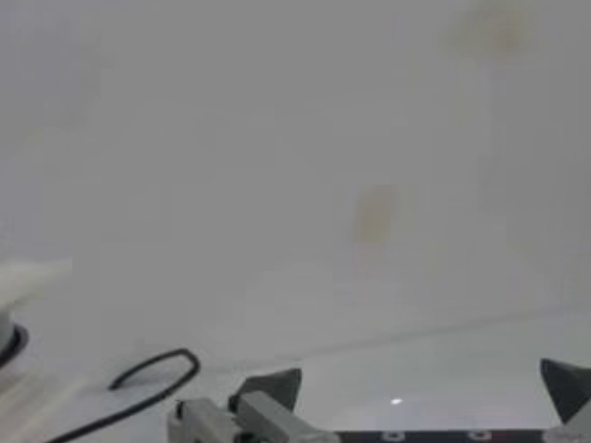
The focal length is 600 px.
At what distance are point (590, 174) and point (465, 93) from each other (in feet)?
0.548

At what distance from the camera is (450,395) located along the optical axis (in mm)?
444

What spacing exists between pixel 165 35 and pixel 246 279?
0.867ft

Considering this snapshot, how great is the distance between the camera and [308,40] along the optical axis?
625 mm

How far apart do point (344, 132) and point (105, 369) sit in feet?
1.208

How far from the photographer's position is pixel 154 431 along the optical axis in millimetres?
561

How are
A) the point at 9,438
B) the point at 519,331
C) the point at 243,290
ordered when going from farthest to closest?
the point at 243,290 → the point at 519,331 → the point at 9,438

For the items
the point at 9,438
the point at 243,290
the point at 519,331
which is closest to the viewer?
the point at 9,438

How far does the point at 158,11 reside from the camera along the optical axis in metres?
0.634

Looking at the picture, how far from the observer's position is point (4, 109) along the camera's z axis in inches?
25.88

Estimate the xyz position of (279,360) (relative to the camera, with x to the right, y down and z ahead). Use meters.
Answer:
(-0.016, 0.154, 0.666)

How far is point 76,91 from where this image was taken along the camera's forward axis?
25.59 inches

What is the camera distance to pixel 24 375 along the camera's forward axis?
0.330 m

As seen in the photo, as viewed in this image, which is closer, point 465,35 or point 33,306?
point 465,35

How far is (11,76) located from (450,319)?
0.521 metres

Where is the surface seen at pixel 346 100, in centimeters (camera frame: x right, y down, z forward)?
(5.5, -12.7, 63.0)

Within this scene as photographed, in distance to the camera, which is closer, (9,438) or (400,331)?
(9,438)

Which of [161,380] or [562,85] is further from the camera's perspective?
[161,380]

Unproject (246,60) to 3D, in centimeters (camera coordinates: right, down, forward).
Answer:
(-4.7, -16.5, 63.2)

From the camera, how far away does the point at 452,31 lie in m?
0.612

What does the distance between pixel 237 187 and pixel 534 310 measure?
1.171 ft

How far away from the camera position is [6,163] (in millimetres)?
664

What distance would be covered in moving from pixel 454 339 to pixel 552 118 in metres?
0.262
